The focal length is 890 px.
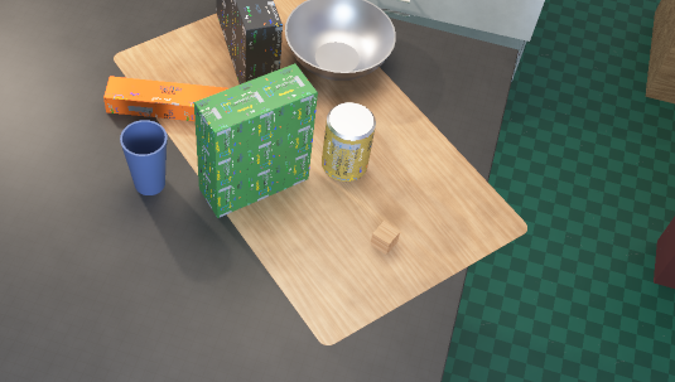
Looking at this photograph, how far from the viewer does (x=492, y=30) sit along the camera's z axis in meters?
2.29

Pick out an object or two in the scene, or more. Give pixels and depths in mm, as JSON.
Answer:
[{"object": "bowl", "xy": [340, 37], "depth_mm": 1586}, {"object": "cube", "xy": [385, 237], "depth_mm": 1313}, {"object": "box", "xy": [154, 97], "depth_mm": 1424}]

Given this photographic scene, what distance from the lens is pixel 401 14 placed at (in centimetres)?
242.4

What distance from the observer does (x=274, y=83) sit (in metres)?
1.24

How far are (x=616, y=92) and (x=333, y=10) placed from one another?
153.6cm

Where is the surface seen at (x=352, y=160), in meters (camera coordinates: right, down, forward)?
(0.022, -0.046, 1.358)

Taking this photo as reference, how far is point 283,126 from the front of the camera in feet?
4.12

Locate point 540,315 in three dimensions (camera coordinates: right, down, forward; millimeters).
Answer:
(528, 325, 2336)

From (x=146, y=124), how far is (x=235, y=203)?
176 mm

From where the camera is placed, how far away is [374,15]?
156.3 centimetres

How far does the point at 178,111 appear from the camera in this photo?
1432mm

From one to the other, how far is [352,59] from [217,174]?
41.5 centimetres

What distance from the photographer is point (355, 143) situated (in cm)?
132.4

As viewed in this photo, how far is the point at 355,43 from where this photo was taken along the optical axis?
1.58 metres

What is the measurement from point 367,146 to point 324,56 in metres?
0.28
